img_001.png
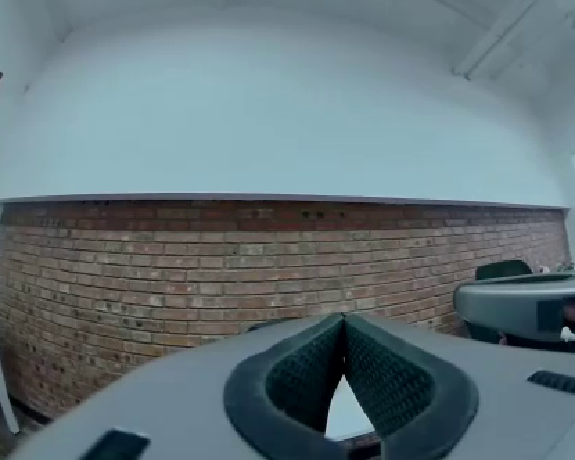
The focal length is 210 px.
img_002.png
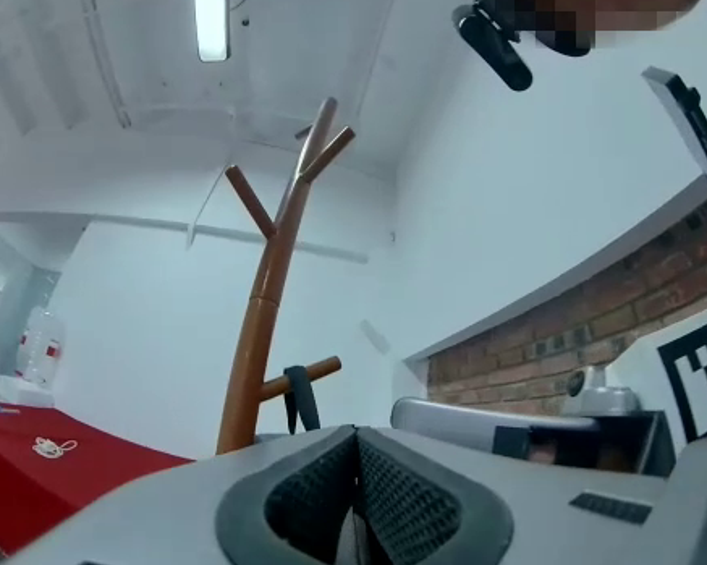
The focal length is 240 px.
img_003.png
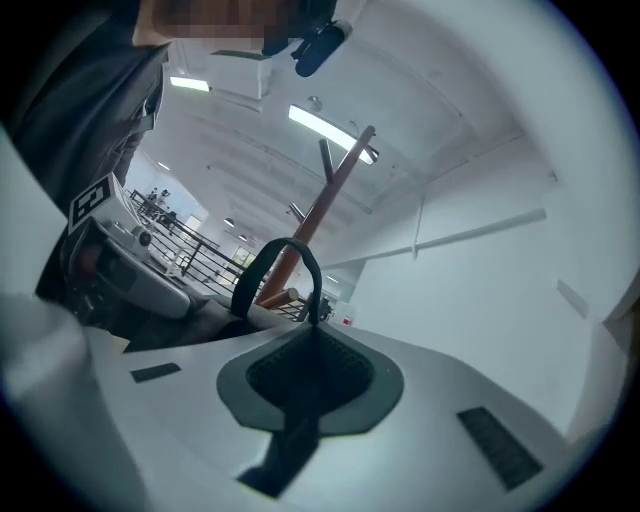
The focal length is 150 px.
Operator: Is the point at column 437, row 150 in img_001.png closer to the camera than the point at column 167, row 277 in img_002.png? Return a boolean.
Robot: true
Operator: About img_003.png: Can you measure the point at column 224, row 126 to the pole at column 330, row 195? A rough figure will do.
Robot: approx. 4.03m
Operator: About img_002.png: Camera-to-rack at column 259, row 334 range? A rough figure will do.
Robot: approx. 0.22m
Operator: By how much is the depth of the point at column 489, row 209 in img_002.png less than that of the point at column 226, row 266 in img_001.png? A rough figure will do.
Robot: 0.15m
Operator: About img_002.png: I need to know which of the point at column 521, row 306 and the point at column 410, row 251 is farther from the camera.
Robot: the point at column 410, row 251
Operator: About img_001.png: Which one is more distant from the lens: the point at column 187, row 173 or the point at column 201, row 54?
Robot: the point at column 201, row 54
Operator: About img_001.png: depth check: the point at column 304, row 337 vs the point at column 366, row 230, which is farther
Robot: the point at column 366, row 230
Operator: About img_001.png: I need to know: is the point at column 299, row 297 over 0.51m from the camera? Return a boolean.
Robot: true
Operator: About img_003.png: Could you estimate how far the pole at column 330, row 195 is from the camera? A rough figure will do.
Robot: approx. 0.32m
